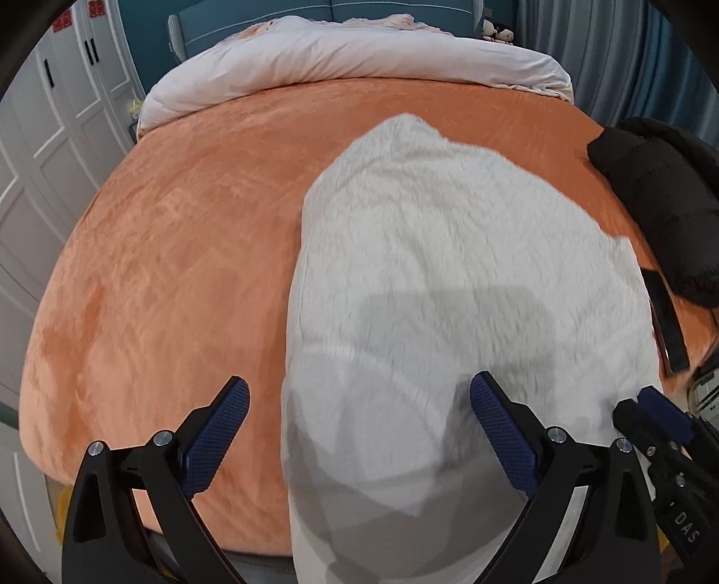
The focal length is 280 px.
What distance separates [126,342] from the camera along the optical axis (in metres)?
0.25

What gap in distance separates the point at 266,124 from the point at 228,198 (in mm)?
282

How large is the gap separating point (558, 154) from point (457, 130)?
23.8cm

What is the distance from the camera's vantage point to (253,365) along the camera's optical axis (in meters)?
0.23

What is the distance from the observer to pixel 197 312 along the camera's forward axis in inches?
10.34

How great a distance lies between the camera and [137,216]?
0.38 m

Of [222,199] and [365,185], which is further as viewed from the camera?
[222,199]

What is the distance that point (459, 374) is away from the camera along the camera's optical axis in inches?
4.63

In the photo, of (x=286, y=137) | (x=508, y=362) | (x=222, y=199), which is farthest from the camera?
(x=286, y=137)

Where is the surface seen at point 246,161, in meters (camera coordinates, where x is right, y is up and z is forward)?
(-0.204, 0.253, 0.418)

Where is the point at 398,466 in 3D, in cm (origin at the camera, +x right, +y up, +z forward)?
(1.6, -7.1, 10.5)

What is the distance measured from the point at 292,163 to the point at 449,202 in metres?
0.34

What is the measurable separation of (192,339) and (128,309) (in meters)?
0.14

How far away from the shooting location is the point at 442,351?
124 mm

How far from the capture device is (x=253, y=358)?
234 millimetres

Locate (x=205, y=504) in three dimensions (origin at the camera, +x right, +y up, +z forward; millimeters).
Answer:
(-136, -176, 167)

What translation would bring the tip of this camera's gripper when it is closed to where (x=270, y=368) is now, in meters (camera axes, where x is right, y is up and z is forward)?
(-0.078, -0.021, 0.099)

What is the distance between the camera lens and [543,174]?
37.1 centimetres

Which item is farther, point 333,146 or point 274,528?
point 333,146

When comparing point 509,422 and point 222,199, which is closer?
point 509,422

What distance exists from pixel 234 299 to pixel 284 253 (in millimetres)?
75

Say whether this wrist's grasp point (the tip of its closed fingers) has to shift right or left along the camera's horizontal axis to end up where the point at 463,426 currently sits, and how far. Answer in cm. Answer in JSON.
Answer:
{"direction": "right", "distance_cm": 4.5}

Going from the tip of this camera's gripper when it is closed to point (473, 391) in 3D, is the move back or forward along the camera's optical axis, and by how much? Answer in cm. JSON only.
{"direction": "back", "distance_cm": 2.2}

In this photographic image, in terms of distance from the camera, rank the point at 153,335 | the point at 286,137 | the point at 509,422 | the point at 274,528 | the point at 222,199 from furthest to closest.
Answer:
the point at 286,137 > the point at 222,199 > the point at 153,335 > the point at 274,528 > the point at 509,422

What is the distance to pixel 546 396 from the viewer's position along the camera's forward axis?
0.11 m

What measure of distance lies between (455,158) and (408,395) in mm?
150

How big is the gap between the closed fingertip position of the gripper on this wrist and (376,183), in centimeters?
12.4
